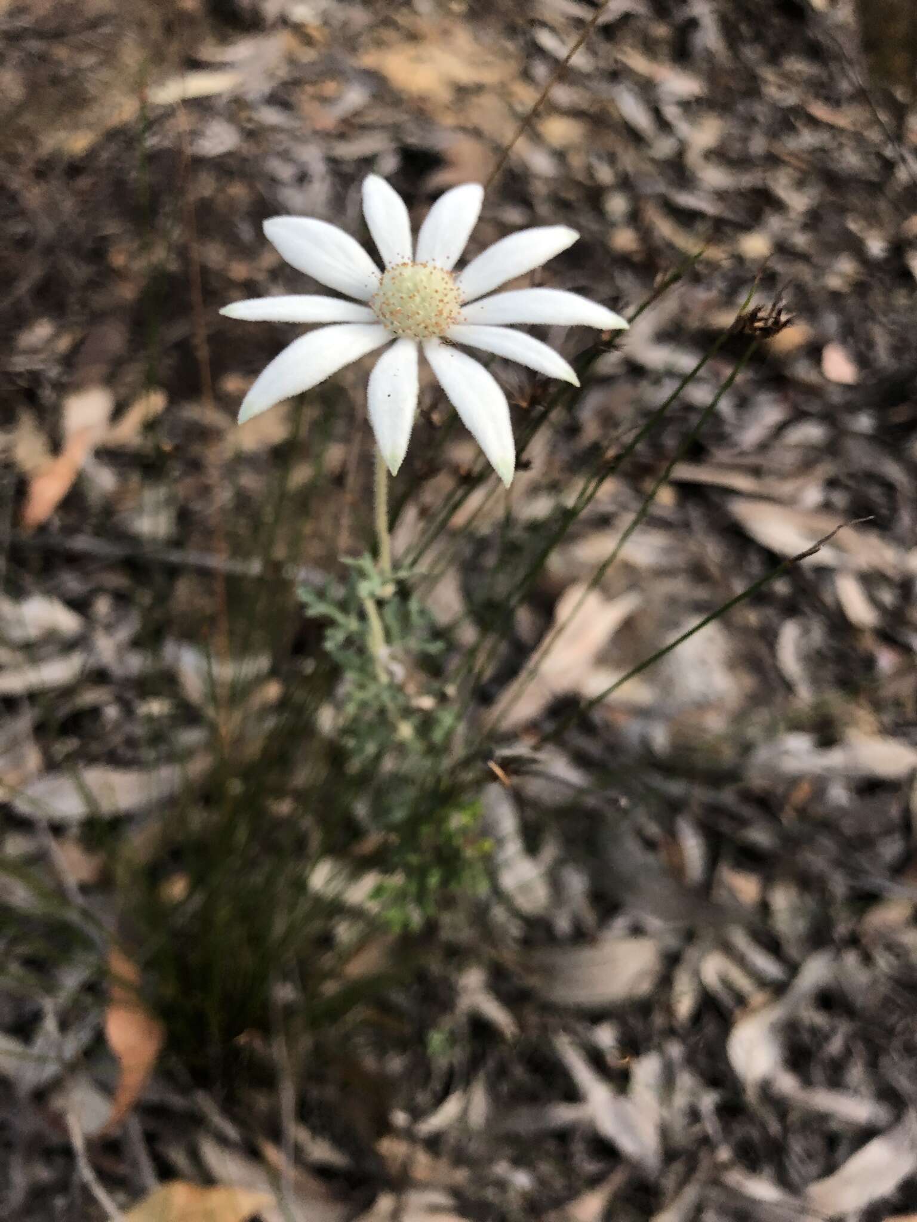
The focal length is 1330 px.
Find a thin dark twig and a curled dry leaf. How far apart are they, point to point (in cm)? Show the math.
Thin dark twig: pixel (169, 557), depth: about 39.1 cm
Curled dry leaf: pixel (104, 791), depth: about 35.2 cm
Gap across the image: about 6.4 cm
Depth gap = 39.1 - 35.2 = 3.9 cm
Distance = sqrt(gap across the image^2 + depth gap^2) = sqrt(6.4^2 + 3.9^2) = 7.5 cm
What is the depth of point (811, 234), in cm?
53.0
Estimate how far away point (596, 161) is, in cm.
52.9
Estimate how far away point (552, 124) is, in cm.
53.5
